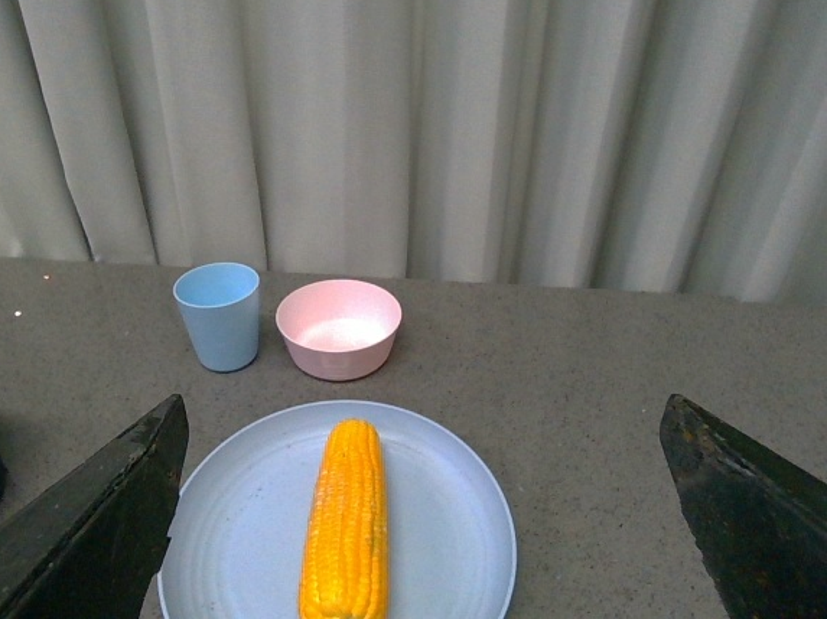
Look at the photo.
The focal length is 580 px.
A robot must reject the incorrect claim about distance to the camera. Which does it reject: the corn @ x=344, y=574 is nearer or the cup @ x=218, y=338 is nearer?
The cup is nearer.
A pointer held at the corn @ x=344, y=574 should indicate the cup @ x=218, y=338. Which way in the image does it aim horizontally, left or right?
Left.
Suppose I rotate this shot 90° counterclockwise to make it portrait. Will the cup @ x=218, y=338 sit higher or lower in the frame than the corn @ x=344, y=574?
Lower.
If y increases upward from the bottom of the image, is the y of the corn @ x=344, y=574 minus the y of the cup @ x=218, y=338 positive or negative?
Negative.
